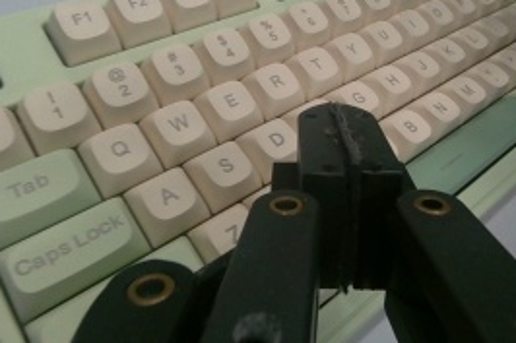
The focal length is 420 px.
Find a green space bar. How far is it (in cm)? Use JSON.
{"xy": [462, 155], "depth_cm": 15.1}
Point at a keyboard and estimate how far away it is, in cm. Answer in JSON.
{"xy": [90, 113], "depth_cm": 12.0}
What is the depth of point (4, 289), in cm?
9.8
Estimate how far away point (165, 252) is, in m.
0.11
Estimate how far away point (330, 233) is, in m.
0.08
